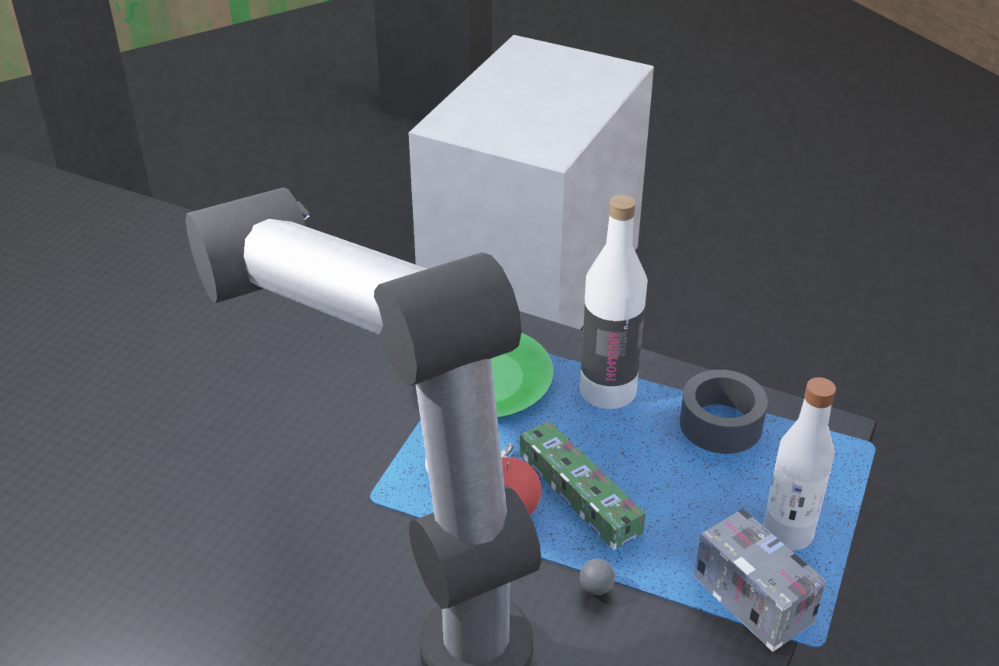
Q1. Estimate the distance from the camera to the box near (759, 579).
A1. 4.2 feet

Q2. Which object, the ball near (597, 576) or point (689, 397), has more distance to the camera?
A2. point (689, 397)

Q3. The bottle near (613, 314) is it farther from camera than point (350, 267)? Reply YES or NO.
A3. YES

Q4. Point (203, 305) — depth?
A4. 5.8 feet

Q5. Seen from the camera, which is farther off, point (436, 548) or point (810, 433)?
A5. point (810, 433)

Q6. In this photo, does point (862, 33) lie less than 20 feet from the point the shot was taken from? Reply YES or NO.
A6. YES

